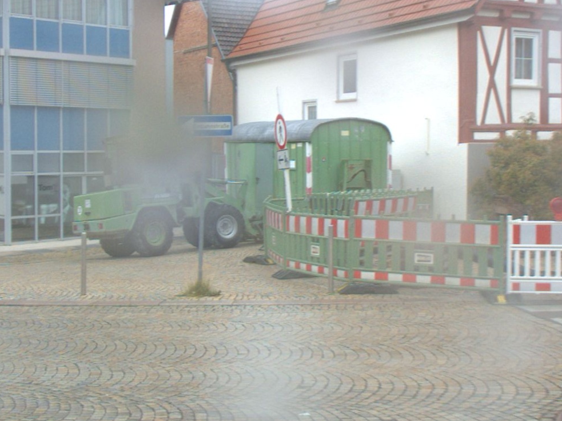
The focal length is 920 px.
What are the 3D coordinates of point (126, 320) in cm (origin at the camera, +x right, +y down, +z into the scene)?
(-192, 130, 1148)

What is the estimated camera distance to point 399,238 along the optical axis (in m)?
12.8

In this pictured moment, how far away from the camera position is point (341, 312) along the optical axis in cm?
1292

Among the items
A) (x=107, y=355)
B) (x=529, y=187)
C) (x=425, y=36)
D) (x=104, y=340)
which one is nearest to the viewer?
(x=107, y=355)

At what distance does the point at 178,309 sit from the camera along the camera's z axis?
40.7 ft

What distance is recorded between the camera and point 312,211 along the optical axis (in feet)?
54.9

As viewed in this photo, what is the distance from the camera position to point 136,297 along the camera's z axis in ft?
43.8

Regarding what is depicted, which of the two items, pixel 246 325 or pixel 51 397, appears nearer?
pixel 51 397

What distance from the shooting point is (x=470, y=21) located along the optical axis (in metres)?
20.5

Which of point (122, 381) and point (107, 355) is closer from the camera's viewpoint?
point (122, 381)

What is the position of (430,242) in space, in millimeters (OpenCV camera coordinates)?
(2045, 414, 12629)

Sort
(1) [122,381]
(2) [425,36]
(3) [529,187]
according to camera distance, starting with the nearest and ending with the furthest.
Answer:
(1) [122,381] → (3) [529,187] → (2) [425,36]

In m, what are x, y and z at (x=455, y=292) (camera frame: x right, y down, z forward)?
(2.37, 1.06, 12.56)

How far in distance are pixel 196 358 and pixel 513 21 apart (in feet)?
48.7

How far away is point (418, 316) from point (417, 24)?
11945 millimetres

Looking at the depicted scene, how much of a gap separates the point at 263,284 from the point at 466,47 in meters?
9.08

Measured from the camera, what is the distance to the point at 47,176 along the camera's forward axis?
31.3 m

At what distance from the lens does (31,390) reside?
25.4ft

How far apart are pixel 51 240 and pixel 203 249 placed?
11.6 metres

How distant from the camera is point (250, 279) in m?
15.0

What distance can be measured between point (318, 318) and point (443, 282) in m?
2.22

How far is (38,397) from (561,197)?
14.2 m

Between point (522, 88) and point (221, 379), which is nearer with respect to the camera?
point (221, 379)
